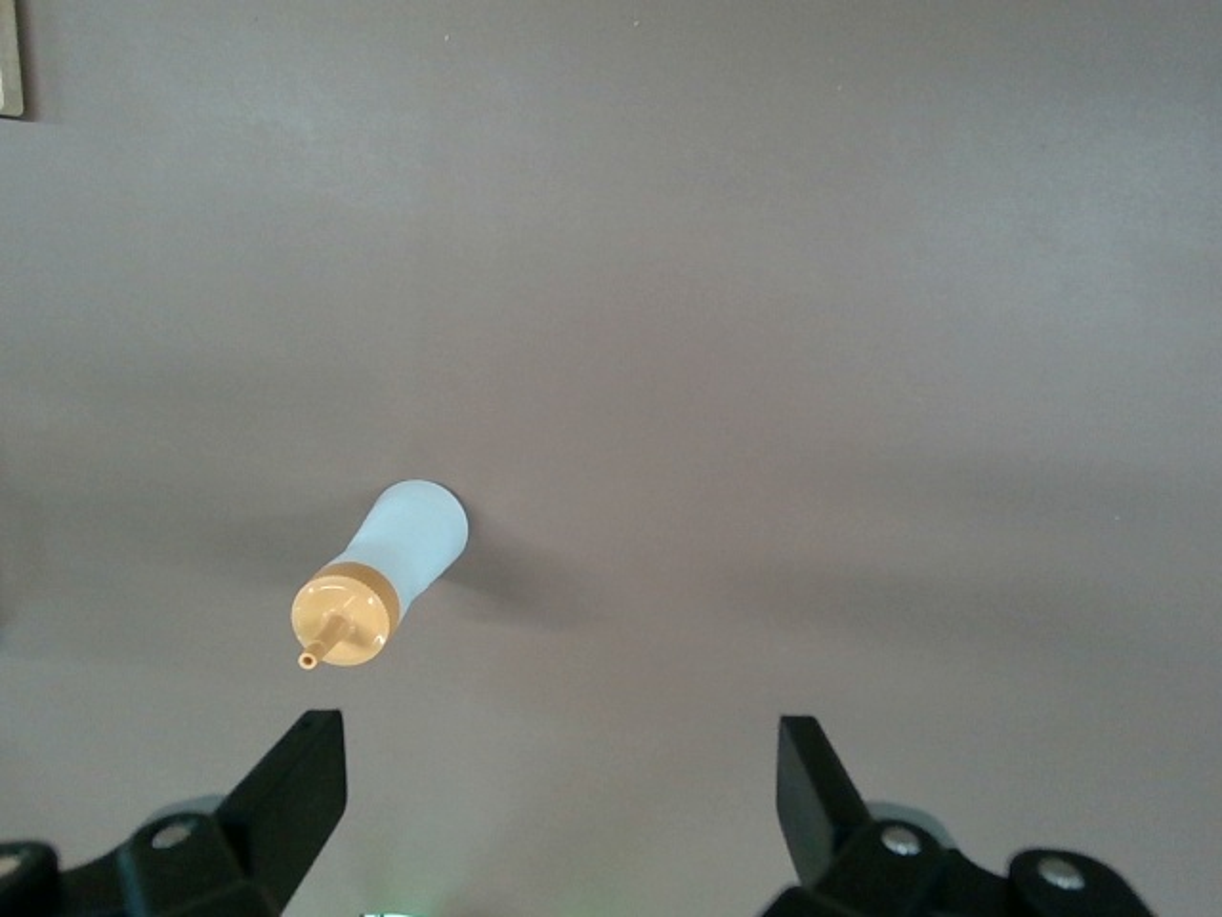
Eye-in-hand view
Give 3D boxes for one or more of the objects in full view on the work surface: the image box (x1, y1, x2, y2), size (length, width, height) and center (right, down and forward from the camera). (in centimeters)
- white squeeze bottle: [292, 480, 468, 669]; [5.6, 5.6, 17.5]; [-13.2, 6.2, 45.4] cm

